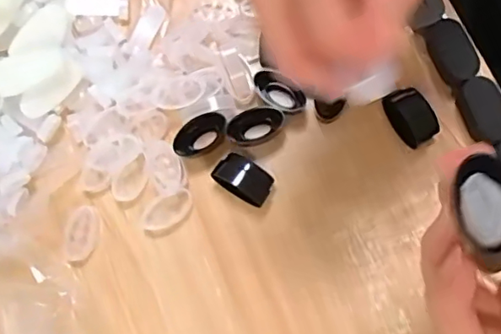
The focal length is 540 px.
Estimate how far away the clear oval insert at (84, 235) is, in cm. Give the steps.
Endpoints: (84, 205), (79, 264)
Real span ≈ 3.5 cm
Span in the image = √((84 - 79)² + (264 - 205)²) = 59 px
Distance = focal length · real span / span in the image = 540 · 3.5 / 59 = 32.0 cm
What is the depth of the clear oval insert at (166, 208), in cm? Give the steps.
Endpoints: (141, 221), (192, 203)
Real span ≈ 3.2 cm
Span in the image = √((192 - 141)² + (221 - 203)²) = 54 px
Distance = focal length · real span / span in the image = 540 · 3.2 / 54 = 32.0 cm
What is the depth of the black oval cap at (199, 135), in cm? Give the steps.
Endpoints: (173, 149), (226, 119)
Real span ≈ 3.7 cm
Span in the image = √((226 - 173)² + (149 - 119)²) = 61 px
Distance = focal length · real span / span in the image = 540 · 3.7 / 61 = 32.8 cm
